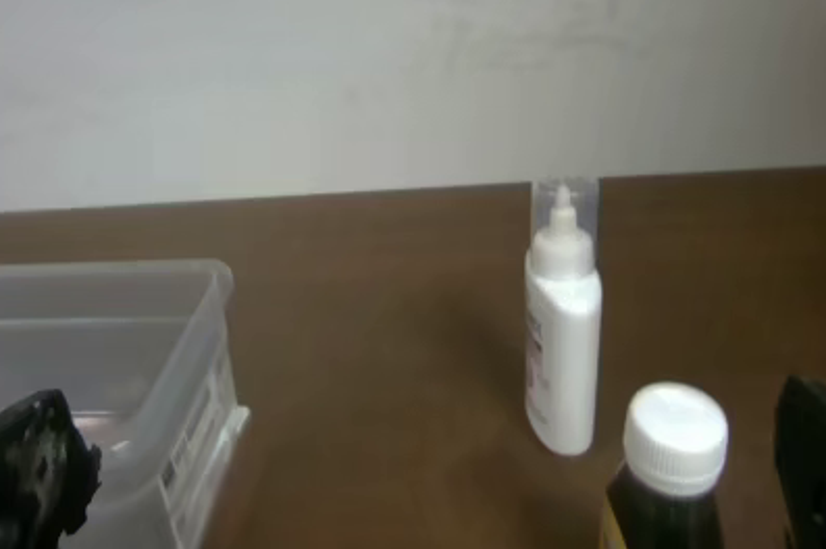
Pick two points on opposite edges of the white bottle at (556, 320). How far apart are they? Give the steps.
Actual size ≈ 3.3 cm
Opposite edges: (527, 320), (600, 320)
Apparent size = 600 - 527 = 73 px
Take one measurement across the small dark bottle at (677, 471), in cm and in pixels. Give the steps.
Actual size ≈ 2.9 cm
Opposite edges: (621, 469), (721, 473)
Apparent size = √((721 - 621)² + (473 - 469)²) = 100 px
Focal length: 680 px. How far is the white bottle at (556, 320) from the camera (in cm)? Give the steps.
Depth = focal length × actual size / apparent size = 680 × 3.3 / 73 = 30.7 cm
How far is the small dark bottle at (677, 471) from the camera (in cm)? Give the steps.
Depth = focal length × actual size / apparent size = 680 × 2.9 / 100 = 19.7 cm
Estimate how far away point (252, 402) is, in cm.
39.7
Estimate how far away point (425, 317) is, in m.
0.460
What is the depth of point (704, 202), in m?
0.573
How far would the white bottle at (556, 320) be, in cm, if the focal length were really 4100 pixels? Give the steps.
Depth = focal length × actual size / apparent size = 4100 × 3.3 / 73 = 185.3 cm
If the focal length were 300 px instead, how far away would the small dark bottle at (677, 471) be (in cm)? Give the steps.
Depth = focal length × actual size / apparent size = 300 × 2.9 / 100 = 8.7 cm
